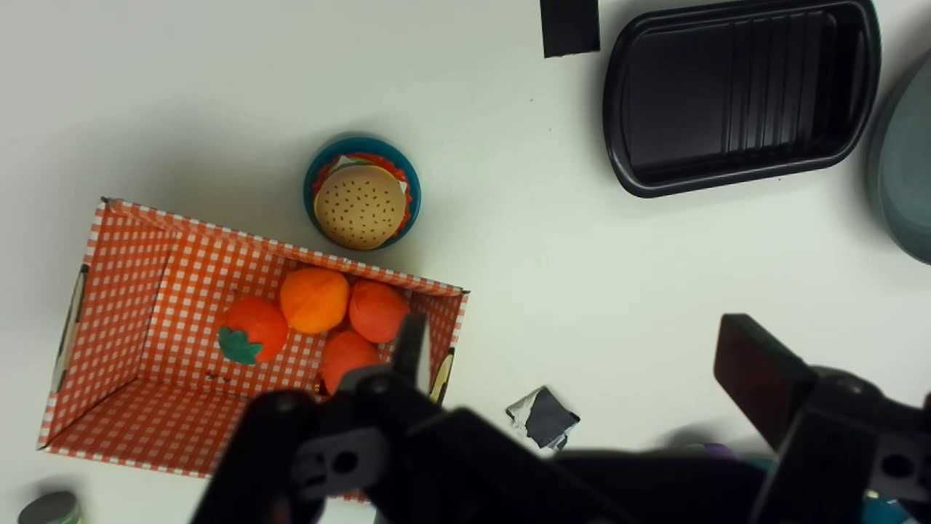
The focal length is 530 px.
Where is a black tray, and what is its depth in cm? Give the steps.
Pixel: (677, 109)
Edge pixels: (602, 112), (880, 72)
Size in pixels = sqrt((880 - 602)^2 + (112 - 72)^2) = 281 px
Real size ≈ 24.7 cm
Depth = focal length * real size / size in pixels = 530 * 24.7 / 281 = 46.6 cm
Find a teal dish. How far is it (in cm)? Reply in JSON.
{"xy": [327, 153], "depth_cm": 44.9}
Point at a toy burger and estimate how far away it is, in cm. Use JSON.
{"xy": [361, 207], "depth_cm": 40.3}
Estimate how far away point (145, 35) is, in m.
0.410
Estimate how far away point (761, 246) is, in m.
0.557
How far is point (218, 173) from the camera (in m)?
0.450
